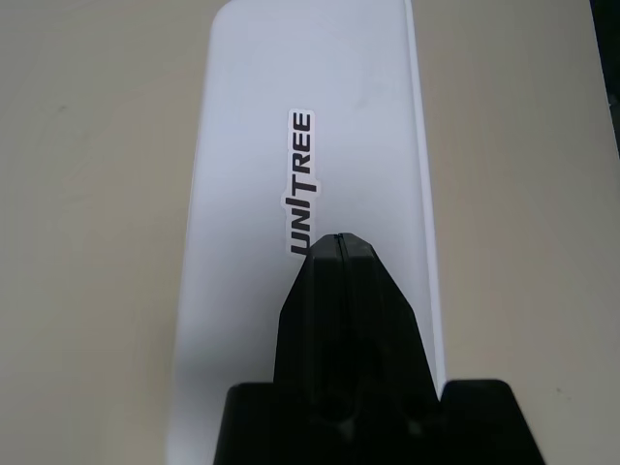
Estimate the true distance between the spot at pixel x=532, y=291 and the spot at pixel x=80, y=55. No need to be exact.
Approximately 9 in.
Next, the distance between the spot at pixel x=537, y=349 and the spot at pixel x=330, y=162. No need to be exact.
They're about 4 in apart.
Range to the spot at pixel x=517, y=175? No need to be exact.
Its depth is about 6 in.
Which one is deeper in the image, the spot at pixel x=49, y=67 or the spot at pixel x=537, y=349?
The spot at pixel x=49, y=67 lies farther out.
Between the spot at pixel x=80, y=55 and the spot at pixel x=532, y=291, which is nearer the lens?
The spot at pixel x=532, y=291.
